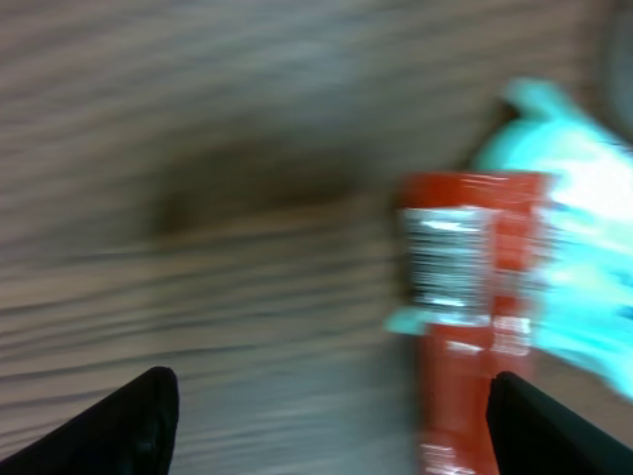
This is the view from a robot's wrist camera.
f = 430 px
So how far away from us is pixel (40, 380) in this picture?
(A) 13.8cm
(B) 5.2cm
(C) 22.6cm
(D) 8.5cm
A
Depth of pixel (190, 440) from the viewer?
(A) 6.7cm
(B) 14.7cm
B
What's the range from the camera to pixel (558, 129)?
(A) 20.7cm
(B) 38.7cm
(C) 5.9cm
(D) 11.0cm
D
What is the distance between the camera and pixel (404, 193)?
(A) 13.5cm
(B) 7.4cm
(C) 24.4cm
A
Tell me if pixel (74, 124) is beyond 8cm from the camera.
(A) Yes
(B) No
A
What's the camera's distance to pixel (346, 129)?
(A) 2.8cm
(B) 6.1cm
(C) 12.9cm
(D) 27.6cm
C
